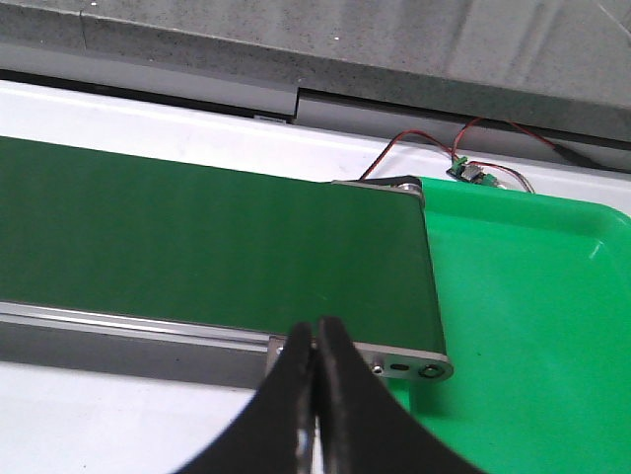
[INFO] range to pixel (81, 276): 29.9 cm
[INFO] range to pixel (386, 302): 31.8 cm
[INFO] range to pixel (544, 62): 57.3 cm
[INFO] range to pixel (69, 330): 29.0 cm
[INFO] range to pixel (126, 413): 31.3 cm
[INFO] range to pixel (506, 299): 41.9 cm
